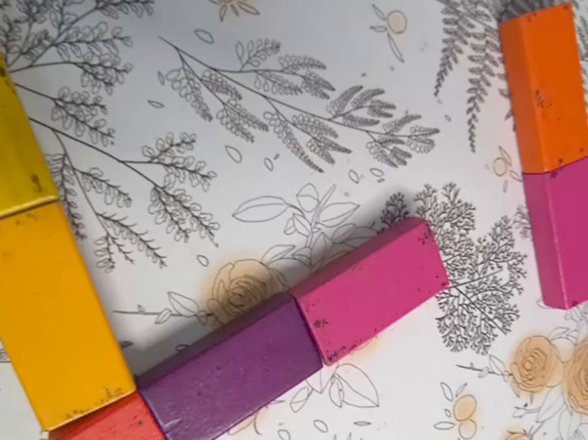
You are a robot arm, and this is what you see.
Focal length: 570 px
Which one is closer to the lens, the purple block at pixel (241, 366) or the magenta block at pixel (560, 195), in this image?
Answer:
purple block
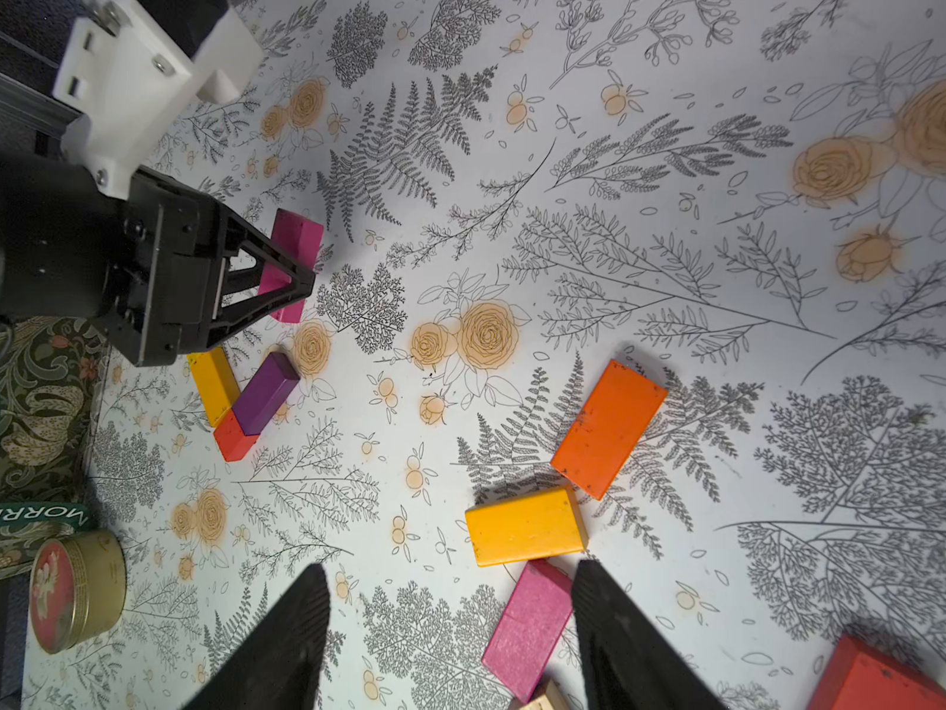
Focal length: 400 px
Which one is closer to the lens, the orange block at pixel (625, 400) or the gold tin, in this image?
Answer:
orange block
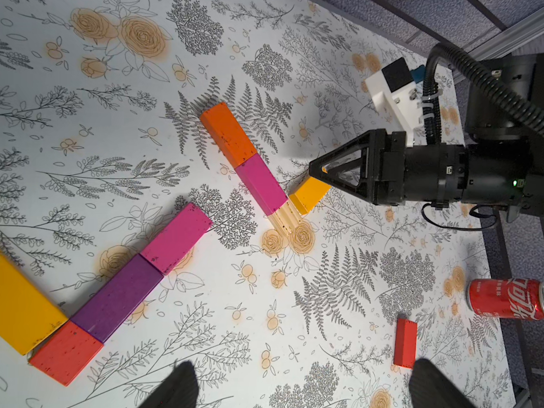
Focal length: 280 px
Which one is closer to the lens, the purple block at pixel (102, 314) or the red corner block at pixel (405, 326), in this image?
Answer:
purple block
